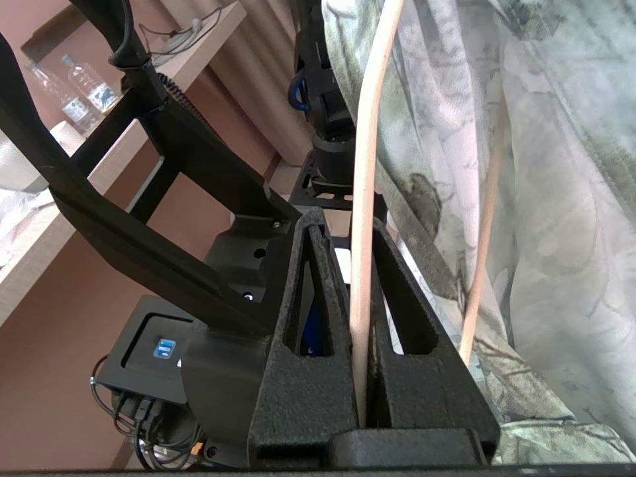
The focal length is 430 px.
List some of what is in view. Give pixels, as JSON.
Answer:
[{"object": "rod", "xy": [369, 132]}]

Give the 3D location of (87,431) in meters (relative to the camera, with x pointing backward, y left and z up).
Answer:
(-1.215, 0.677, -0.566)

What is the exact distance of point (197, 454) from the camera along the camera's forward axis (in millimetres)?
445

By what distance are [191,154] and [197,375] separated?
0.469 ft

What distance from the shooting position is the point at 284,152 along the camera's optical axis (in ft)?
6.440

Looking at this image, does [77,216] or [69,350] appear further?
[69,350]

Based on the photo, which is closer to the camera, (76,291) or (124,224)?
(124,224)

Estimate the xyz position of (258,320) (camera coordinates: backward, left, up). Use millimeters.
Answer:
(-252, 36, -49)

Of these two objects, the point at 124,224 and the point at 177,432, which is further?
the point at 177,432

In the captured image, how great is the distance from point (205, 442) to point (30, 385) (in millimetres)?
929

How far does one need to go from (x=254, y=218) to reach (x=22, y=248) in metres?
0.773

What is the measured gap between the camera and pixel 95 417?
123.7cm

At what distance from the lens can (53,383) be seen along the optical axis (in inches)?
45.31

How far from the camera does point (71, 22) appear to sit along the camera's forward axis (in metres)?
1.304

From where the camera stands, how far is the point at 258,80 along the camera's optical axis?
67.91 inches

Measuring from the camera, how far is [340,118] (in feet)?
1.858

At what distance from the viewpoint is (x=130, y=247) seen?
21.7 cm

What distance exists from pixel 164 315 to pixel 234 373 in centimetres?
30.6
